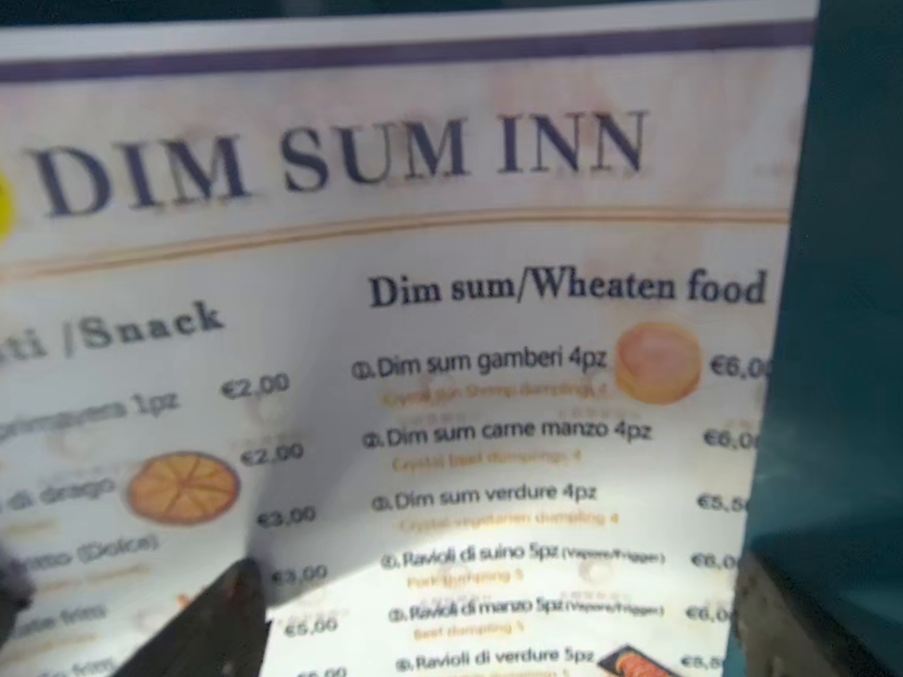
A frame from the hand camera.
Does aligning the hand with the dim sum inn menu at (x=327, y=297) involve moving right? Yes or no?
No.
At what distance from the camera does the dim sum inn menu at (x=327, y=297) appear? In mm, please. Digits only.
76
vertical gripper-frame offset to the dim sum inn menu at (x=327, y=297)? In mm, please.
up: 53
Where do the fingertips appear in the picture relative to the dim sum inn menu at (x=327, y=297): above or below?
Below.
